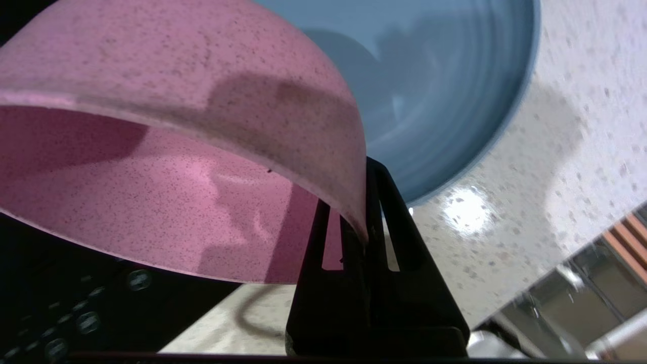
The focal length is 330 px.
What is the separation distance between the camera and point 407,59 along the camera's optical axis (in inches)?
7.74

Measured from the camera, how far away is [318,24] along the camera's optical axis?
0.677ft

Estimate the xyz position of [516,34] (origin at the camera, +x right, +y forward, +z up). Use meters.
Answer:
(0.099, 0.166, 0.078)

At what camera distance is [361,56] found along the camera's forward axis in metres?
0.203

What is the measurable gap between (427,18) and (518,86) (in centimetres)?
6.6

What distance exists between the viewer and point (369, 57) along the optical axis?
7.98 inches

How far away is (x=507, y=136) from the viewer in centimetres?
18.4

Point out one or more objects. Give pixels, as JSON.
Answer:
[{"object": "light-blue plate", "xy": [440, 86]}, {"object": "speckled counter", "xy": [556, 167]}, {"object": "pink bowl", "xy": [167, 146]}]

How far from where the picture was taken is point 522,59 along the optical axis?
0.536ft

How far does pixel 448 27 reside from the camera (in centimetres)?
18.7

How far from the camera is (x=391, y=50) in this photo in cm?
19.9

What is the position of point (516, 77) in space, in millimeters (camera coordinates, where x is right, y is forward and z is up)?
(97, 164, 55)
